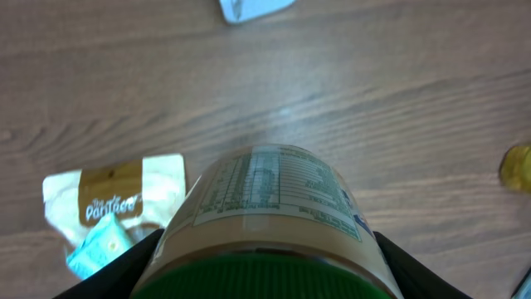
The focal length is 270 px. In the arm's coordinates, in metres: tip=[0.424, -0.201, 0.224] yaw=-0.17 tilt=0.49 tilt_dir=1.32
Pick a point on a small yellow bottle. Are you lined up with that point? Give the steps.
Small yellow bottle: at (515, 169)
Spot straight below the gripper: (256, 183)
Offset right in the image ≈ 0.300 m
Offset up in the image ≈ 0.019 m
Image right, in the arm's axes = (cos(yaw), sin(yaw)) = (cos(-0.17), sin(-0.17)) = (0.986, -0.169)
Image up, in the arm's axes = (-sin(yaw), cos(yaw)) = (0.169, 0.986)
Move = offset right × image right + offset up × image up = 0.300 × (0.986, -0.169) + 0.019 × (0.169, 0.986) = (0.299, -0.032) m
Goal = tip + move = (0.424, -0.201) + (0.299, -0.032) = (0.723, -0.233) m
Distance to move = √(0.299² + (-0.032)²) = 0.301 m
Lined up (within 0.02 m)? 0.301 ≥ 0.02, so no
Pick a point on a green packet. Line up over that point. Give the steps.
Green packet: at (108, 242)
Spot straight below the gripper: (256, 183)
Offset right in the image ≈ -0.144 m
Offset up in the image ≈ -0.052 m
Image right, in the arm's axes = (cos(yaw), sin(yaw)) = (cos(-0.17), sin(-0.17)) = (0.986, -0.169)
Image up, in the arm's axes = (-sin(yaw), cos(yaw)) = (0.169, 0.986)
Move = offset right × image right + offset up × image up = -0.144 × (0.986, -0.169) + (-0.052) × (0.169, 0.986) = (-0.151, -0.027) m
Goal = tip + move = (0.424, -0.201) + (-0.151, -0.027) = (0.273, -0.228) m
Distance to move = √((-0.151)² + (-0.027)²) = 0.153 m
Lined up to begin with (within 0.02 m)? 0.153 ≥ 0.02, so no
